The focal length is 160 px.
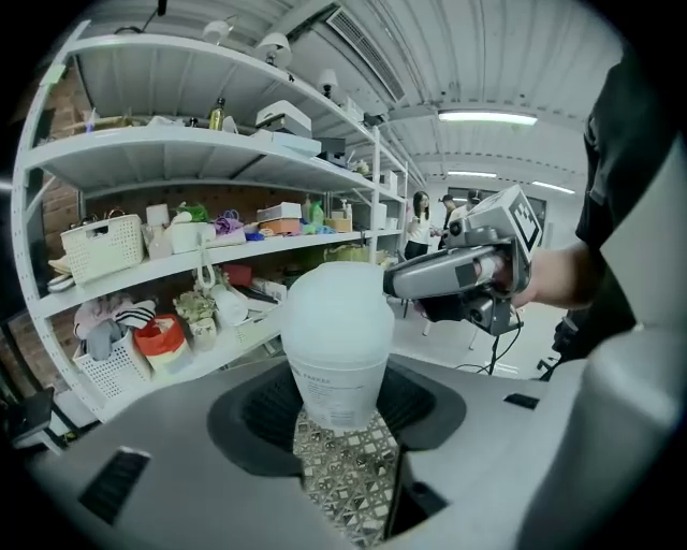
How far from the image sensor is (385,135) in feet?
6.633

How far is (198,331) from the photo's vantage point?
53.0cm

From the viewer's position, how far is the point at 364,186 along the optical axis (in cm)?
118.6

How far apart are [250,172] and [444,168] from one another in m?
4.824

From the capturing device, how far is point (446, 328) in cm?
162.2

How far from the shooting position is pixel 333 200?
170.9cm

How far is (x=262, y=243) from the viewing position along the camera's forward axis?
0.617 metres

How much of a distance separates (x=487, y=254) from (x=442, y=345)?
1709 millimetres

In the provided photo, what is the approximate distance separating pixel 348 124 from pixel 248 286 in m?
1.249

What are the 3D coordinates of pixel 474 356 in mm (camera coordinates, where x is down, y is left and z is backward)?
(776, -1302, -1182)

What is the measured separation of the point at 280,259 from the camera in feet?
4.581

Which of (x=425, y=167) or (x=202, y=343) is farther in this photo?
(x=425, y=167)

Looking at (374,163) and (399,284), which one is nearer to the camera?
(399,284)

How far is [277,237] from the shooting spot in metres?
0.706

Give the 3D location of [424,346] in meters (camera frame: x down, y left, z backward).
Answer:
(0.690, -0.829, -1.382)

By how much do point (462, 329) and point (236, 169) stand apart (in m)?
2.519

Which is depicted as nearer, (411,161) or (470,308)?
(470,308)
